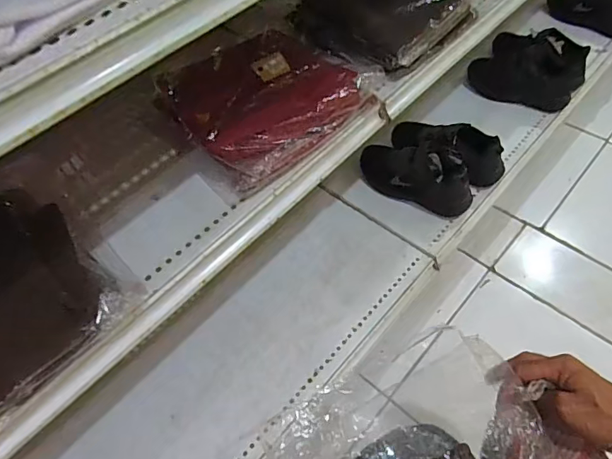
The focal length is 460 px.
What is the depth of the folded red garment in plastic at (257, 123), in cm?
55.6
